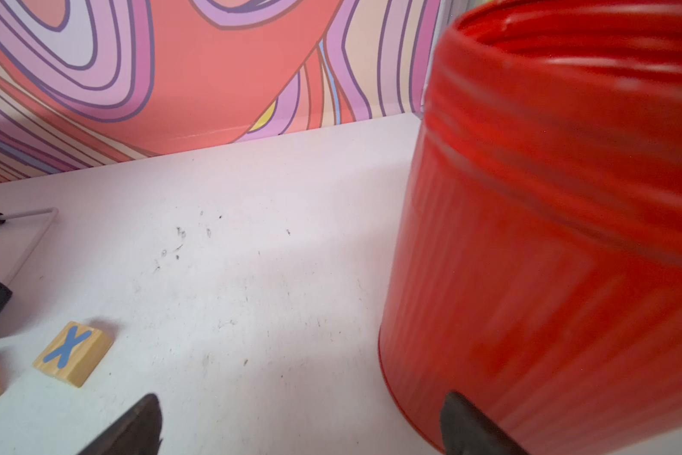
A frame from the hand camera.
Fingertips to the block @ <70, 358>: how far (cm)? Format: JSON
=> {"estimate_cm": 17}
